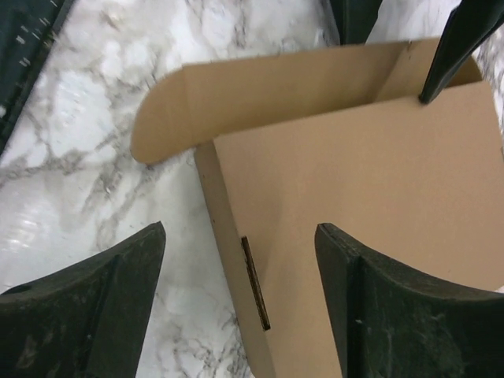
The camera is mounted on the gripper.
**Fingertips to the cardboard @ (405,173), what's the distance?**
5.7 in, roughly.

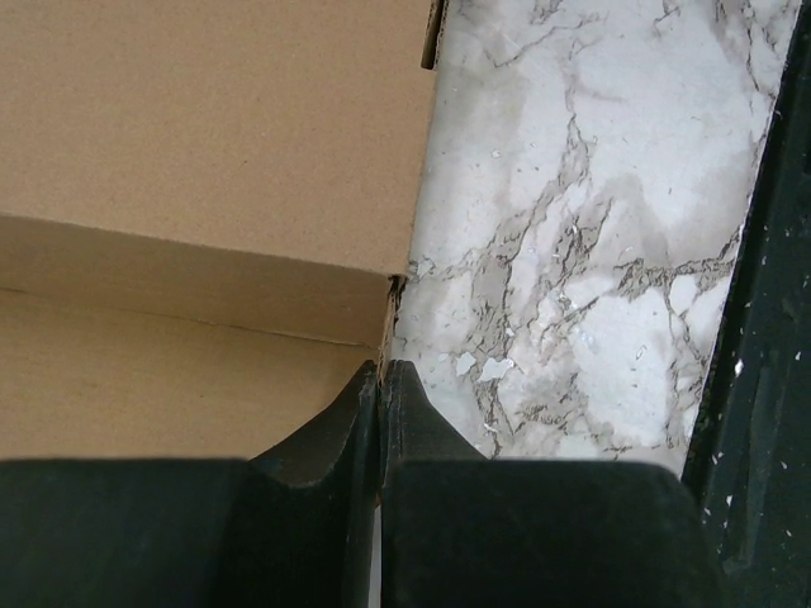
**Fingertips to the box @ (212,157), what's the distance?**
3.0 in, roughly.

